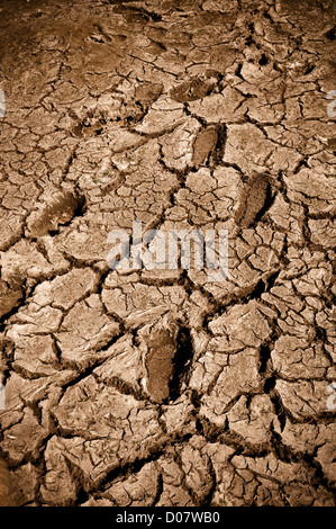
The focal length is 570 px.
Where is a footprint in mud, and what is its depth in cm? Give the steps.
Position in the image: (166, 360)
Edge pixels: (161, 402), (173, 322)
Apparent size = √((173 − 161)² + (402 − 322)²) = 81 px
True size ≈ 22.0 cm
Distance = focal length × true size / apparent size = 570 × 22.0 / 81 = 154.8 cm
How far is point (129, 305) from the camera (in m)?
1.62
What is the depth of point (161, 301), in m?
1.63
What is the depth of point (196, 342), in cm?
155.5
